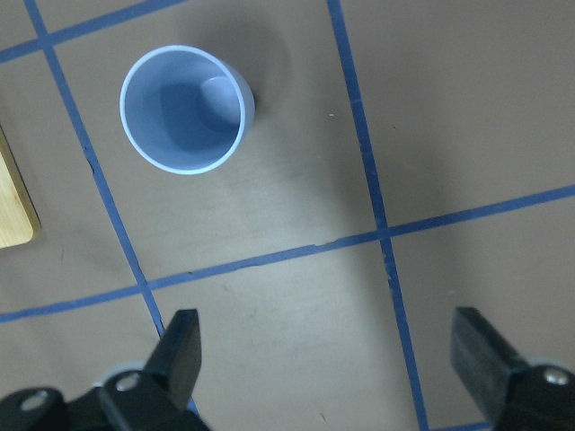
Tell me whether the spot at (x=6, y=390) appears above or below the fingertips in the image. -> Below
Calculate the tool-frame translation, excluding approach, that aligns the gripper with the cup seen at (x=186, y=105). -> Left 0.106 metres; up 0.088 metres
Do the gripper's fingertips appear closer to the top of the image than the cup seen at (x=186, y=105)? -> No
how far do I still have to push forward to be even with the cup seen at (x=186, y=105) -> ~0.210 metres
